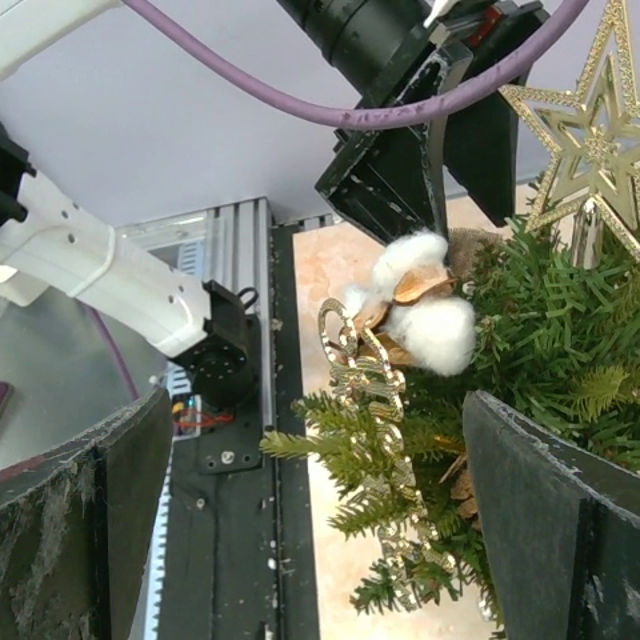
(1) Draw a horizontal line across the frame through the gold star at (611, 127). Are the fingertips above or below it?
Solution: Below
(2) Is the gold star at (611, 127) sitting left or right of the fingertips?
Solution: Right
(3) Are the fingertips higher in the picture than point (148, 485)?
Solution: Yes
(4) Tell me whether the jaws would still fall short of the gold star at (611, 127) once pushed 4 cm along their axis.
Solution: Yes
